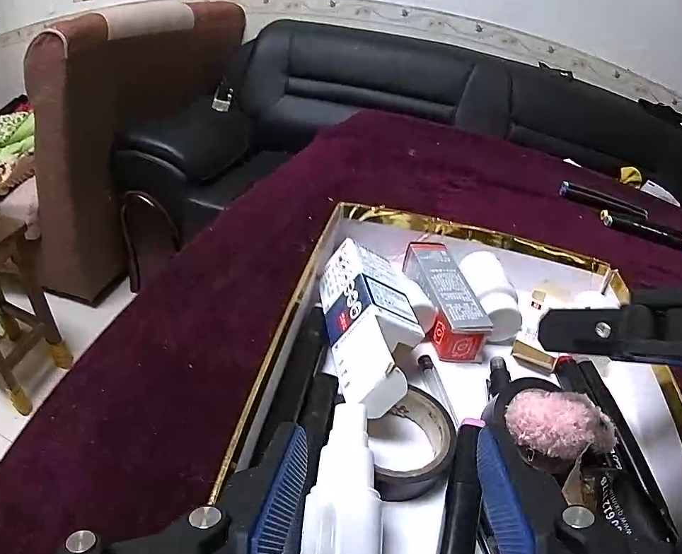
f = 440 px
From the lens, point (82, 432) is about 0.6 feet away.
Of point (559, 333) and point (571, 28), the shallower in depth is point (559, 333).
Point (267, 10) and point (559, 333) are 6.1 feet apart.
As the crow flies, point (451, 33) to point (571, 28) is 1.6 feet.
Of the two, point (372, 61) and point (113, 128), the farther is point (372, 61).
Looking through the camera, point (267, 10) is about 5.1 feet away.
